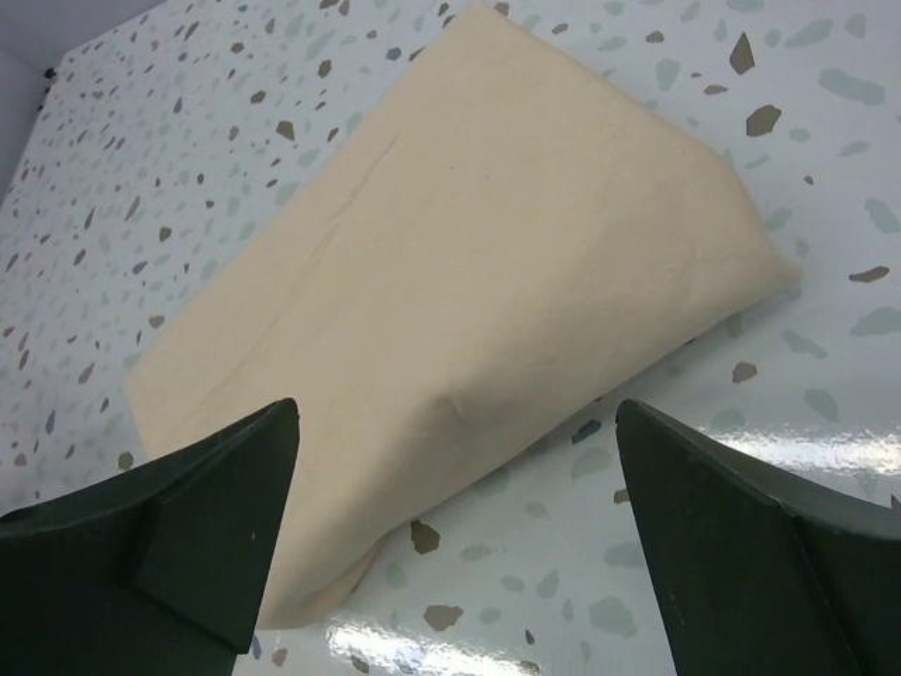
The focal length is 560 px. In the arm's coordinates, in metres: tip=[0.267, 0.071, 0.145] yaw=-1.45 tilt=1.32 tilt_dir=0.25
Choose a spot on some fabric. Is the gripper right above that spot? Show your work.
Fabric: pixel (514, 238)
Going straight down, the gripper lands at: (590, 486)
Offset right in the image ~ -0.003 m
Offset up in the image ~ 0.091 m
Image right, in the arm's axes = (cos(yaw), sin(yaw)) = (cos(-1.45), sin(-1.45)) = (0.121, -0.993)
Image up, in the arm's axes = (-sin(yaw), cos(yaw)) = (0.993, 0.121)
Move = offset right * image right + offset up * image up = -0.003 * (0.121, -0.993) + 0.091 * (0.993, 0.121) = (0.090, 0.014) m
Target = tip + move = (0.267, 0.071) + (0.090, 0.014) = (0.357, 0.085) m
Length of the move = sqrt(0.090**2 + 0.014**2) = 0.091 m
Lined up (within 0.02 m)? 0.091 >= 0.02, so no
